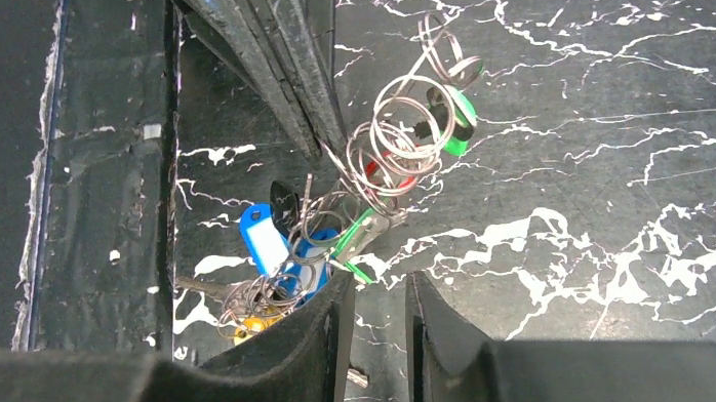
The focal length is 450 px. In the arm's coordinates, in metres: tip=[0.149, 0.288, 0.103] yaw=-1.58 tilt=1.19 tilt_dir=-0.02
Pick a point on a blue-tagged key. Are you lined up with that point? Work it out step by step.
Blue-tagged key: pixel (265, 242)
Spot straight below the gripper: (381, 313)
Offset right in the picture ~ -0.060 m
Offset up in the picture ~ 0.036 m
Picture right, in the arm's axes = (cos(yaw), sin(yaw)) = (cos(-1.58), sin(-1.58)) = (-0.009, -1.000)
Picture up, in the arm's axes = (-sin(yaw), cos(yaw)) = (1.000, -0.009)
Move = offset right * picture right + offset up * picture up = -0.060 * (-0.009, -1.000) + 0.036 * (1.000, -0.009) = (0.037, 0.060) m
New position = tip + move = (0.149, 0.288) + (0.037, 0.060) = (0.186, 0.348) m
Length of the move = sqrt(0.037**2 + 0.060**2) = 0.070 m
Lined up (within 0.02 m)? 0.070 >= 0.02, so no
